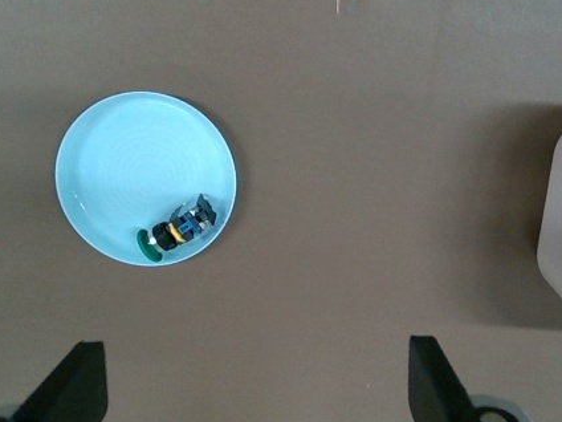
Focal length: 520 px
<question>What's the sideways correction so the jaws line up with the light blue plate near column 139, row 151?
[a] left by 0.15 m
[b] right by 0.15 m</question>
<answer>a</answer>
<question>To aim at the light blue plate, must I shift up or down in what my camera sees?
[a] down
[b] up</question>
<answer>b</answer>
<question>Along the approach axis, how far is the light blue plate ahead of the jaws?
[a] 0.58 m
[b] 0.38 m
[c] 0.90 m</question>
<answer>b</answer>
